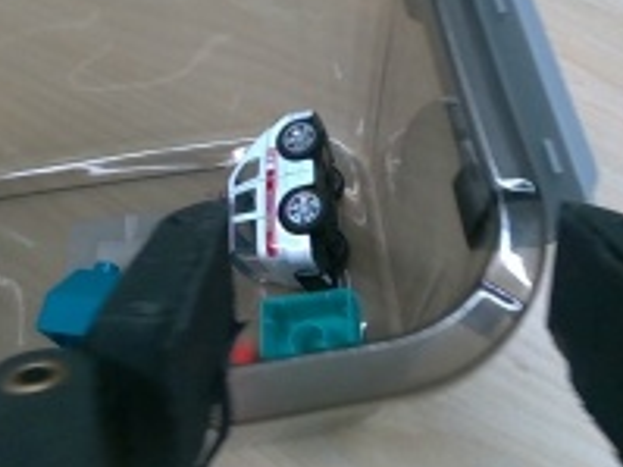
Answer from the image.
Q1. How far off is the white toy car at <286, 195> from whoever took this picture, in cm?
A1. It's 23.5 cm away.

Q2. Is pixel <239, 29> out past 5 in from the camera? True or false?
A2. True.

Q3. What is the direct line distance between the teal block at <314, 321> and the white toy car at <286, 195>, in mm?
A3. It's about 44 mm.

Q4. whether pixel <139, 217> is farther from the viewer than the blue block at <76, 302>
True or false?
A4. True.

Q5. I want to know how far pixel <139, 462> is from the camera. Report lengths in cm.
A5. Depth: 7.8 cm.

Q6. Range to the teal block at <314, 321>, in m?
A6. Estimated at 0.232 m.

